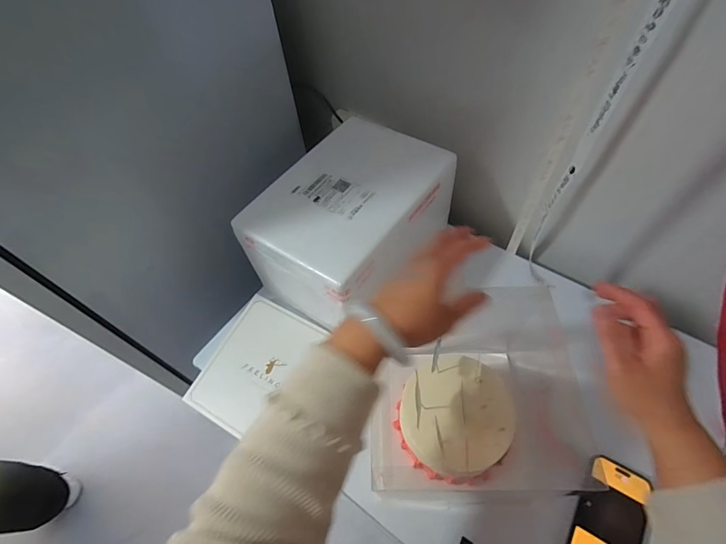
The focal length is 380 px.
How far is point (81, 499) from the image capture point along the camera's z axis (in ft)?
4.100

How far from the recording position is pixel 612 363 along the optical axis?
375 mm

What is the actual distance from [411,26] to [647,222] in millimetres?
580

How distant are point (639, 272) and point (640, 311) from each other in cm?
36.8

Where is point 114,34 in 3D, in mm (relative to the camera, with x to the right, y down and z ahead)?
(-417, -399, 644)

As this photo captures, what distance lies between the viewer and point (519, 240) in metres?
0.711

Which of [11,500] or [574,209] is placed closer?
[574,209]

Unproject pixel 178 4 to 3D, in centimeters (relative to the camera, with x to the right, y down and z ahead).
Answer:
(-33.1, -47.8, 68.7)

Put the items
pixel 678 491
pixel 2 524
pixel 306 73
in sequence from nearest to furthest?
pixel 678 491 → pixel 306 73 → pixel 2 524

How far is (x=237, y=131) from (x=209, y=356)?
481mm

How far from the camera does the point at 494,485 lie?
53.0 cm

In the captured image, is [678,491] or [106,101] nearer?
[678,491]

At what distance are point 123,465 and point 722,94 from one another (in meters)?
1.835

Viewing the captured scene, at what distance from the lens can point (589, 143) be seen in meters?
0.402

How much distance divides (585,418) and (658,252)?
307mm

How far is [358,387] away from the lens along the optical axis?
0.311 m

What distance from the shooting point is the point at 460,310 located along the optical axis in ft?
1.191

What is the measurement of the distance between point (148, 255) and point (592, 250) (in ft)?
2.968

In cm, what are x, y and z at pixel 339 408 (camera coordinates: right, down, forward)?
(-1.9, 10.8, 30.4)

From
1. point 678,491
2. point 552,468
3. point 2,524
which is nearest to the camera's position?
point 678,491

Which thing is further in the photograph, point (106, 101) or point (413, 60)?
point (413, 60)

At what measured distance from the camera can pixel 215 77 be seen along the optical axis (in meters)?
0.771

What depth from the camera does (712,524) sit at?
30.8 cm
